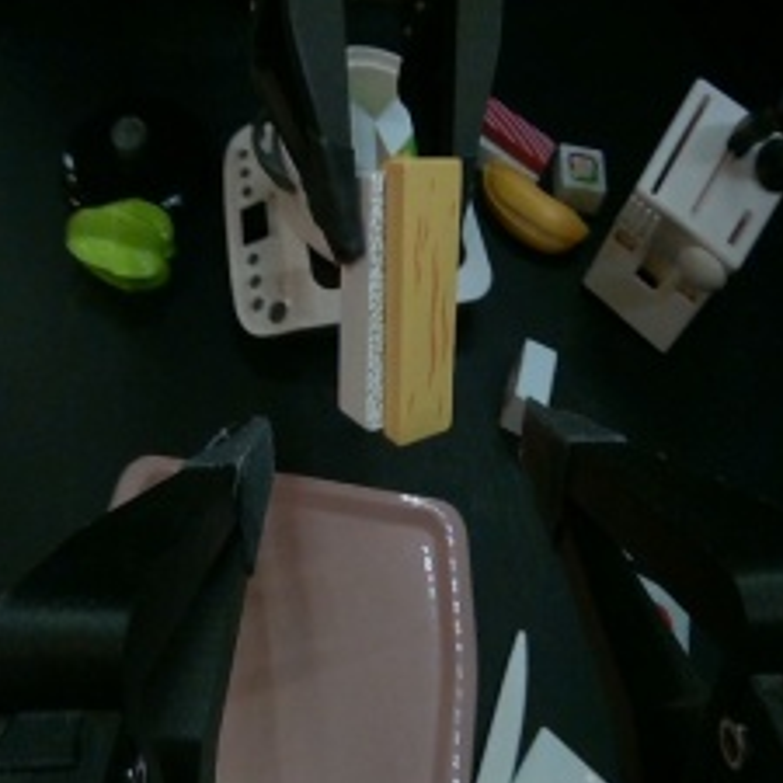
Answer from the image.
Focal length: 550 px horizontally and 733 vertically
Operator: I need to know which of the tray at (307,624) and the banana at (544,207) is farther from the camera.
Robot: the banana
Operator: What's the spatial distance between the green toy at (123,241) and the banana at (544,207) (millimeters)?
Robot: 326 millimeters
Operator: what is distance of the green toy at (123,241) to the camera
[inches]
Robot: 15.4 inches
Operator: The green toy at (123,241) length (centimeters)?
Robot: 7.4 centimeters
